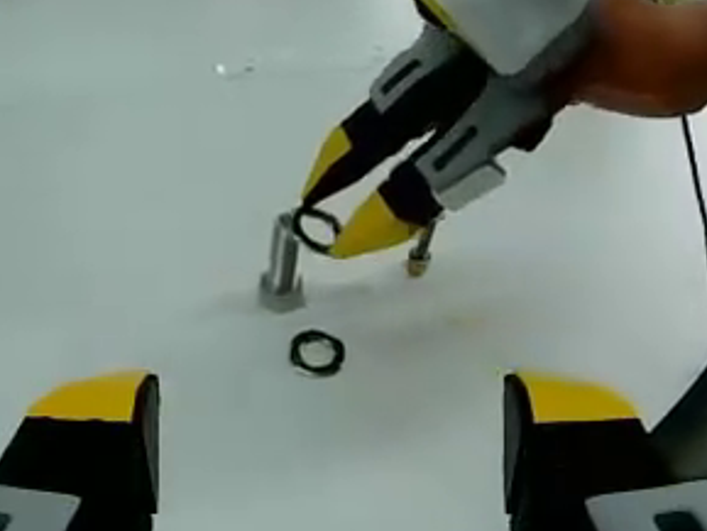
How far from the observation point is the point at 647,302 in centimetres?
41.7

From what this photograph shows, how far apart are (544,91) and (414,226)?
90mm

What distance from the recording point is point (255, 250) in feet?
1.270

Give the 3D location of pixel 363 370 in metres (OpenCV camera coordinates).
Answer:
(0.007, 0.068, 0.328)

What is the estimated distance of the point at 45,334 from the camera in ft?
0.956

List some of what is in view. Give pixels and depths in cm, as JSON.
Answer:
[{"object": "small upright bolt", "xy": [421, 258], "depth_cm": 39.7}, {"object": "large upright bolt", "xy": [285, 263], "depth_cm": 32.9}]

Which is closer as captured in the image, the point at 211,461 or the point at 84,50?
the point at 211,461

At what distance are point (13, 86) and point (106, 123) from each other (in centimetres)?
16.5

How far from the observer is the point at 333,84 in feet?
2.070

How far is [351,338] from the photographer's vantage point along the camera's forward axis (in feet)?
1.130

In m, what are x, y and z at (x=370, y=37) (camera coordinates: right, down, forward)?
(0.032, -0.373, 0.795)

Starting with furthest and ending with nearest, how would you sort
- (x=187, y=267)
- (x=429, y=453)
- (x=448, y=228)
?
(x=448, y=228) → (x=187, y=267) → (x=429, y=453)

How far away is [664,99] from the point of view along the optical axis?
0.675 feet

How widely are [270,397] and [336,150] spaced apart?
0.493ft

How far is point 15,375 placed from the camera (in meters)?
0.264

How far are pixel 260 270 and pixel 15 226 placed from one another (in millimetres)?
202

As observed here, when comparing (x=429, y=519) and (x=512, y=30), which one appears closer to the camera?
(x=512, y=30)

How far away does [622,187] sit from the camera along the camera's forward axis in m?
0.564
